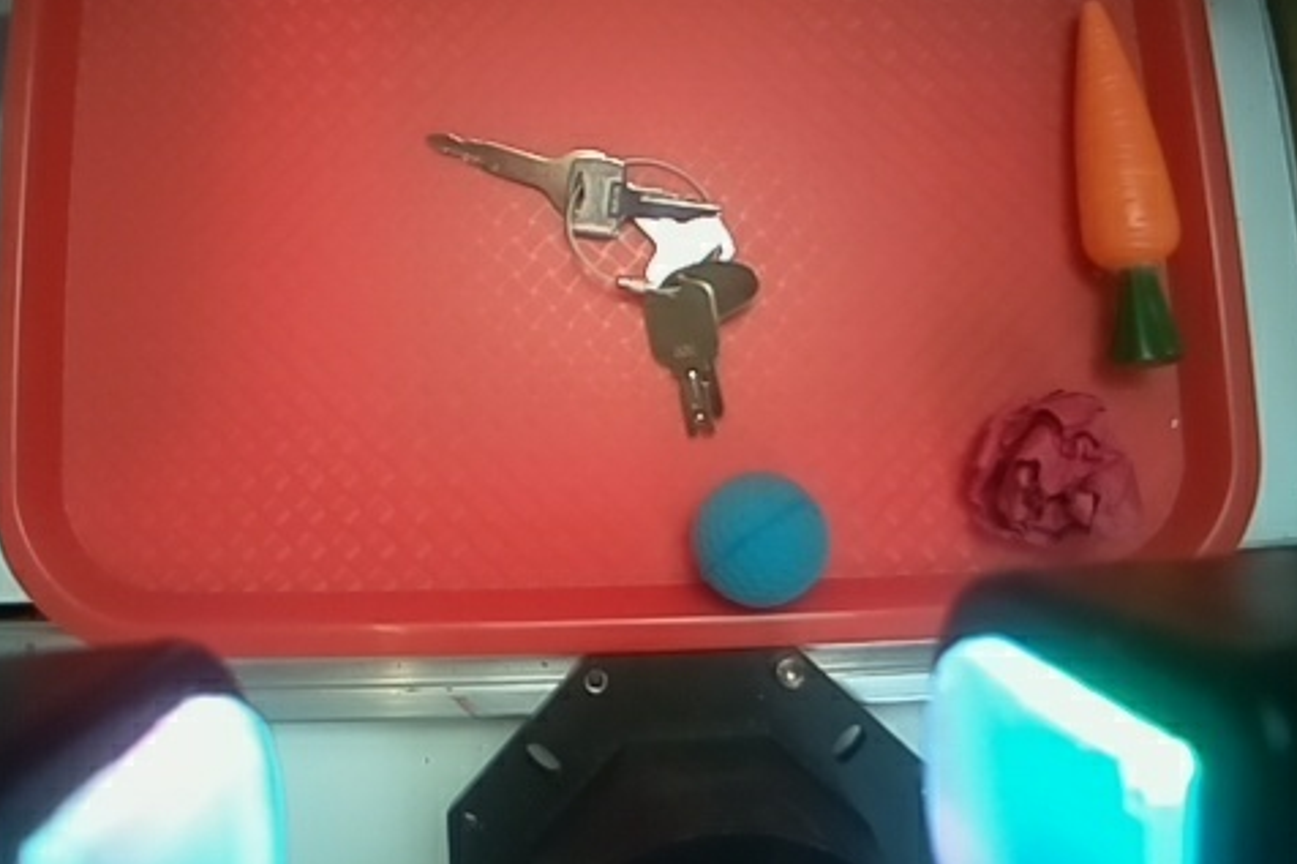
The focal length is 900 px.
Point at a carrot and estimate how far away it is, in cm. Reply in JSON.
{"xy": [1121, 181], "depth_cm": 28.2}
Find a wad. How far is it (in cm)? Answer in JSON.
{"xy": [1053, 472], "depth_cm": 25.4}
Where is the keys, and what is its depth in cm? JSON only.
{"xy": [633, 254], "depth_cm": 30.0}
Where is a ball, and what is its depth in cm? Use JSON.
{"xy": [758, 543], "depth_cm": 26.4}
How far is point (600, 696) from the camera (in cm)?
27.2
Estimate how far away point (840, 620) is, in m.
0.28
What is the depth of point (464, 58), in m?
0.31
